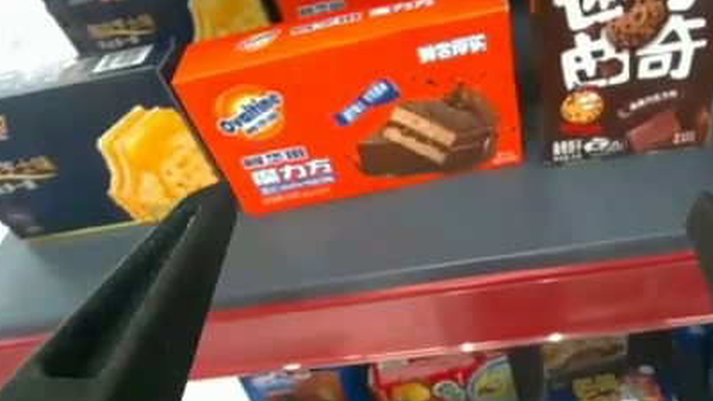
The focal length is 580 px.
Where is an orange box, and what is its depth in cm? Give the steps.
Location: (353, 102)
Opposite edges: (200, 133), (513, 70)
Size in pixels = √((513 − 200)² + (133 − 70)²) = 319 px
True size ≈ 17.3 cm
Distance = focal length × true size / size in pixels = 580 × 17.3 / 319 = 31.5 cm
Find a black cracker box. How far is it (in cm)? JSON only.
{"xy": [65, 138], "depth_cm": 33.9}
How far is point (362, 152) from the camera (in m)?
0.333
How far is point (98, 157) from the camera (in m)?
0.349
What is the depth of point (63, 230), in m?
0.400
